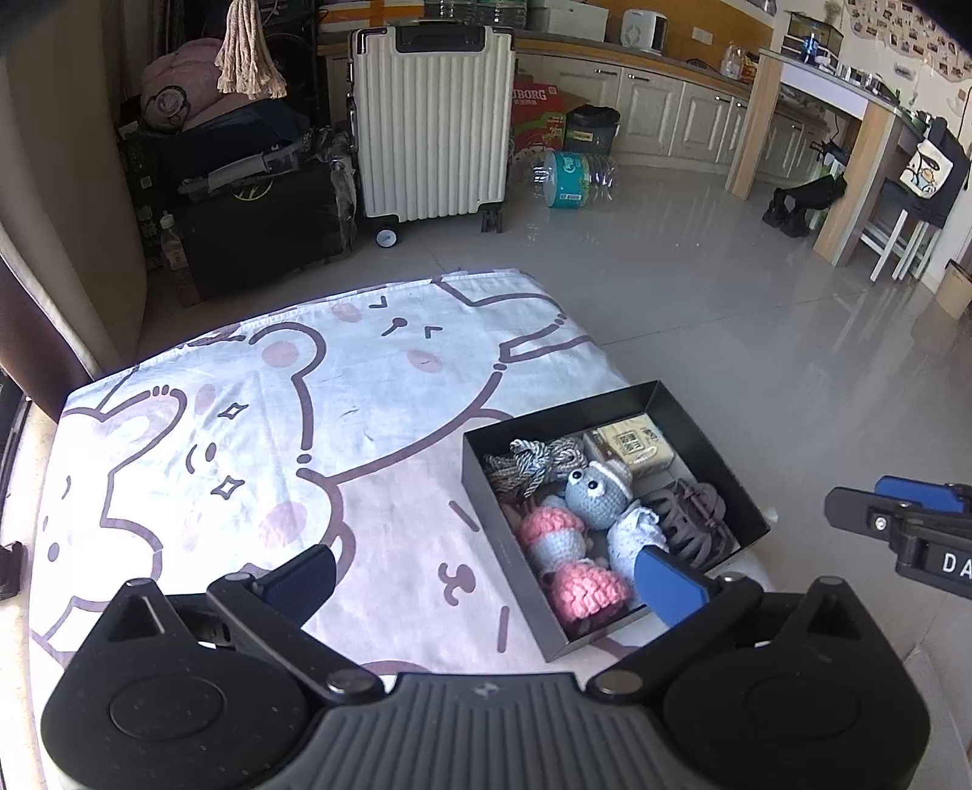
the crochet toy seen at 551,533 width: 5 cm
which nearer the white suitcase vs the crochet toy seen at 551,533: the crochet toy
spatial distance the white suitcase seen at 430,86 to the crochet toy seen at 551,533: 92 cm
